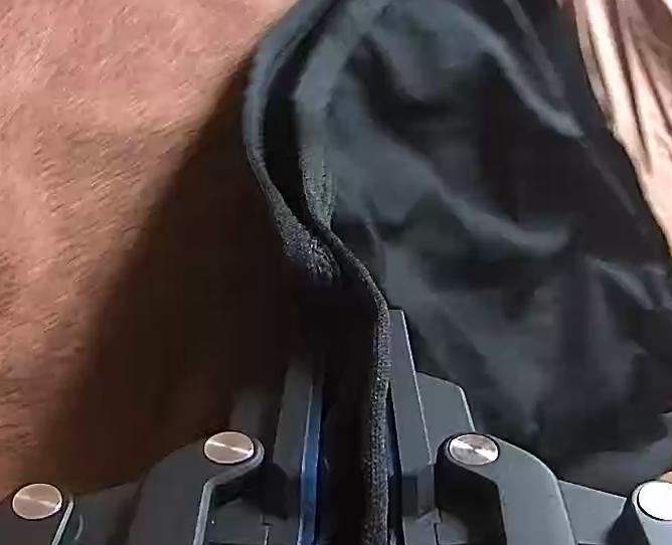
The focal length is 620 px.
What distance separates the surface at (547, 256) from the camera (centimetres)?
25.1 cm from the camera.
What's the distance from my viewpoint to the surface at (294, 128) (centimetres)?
Roughly 13.7 cm.
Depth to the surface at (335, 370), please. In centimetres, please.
Roughly 10.9 cm.
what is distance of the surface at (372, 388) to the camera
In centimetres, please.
Around 9.8 cm.
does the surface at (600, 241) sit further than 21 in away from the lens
no
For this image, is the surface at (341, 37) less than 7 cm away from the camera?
no
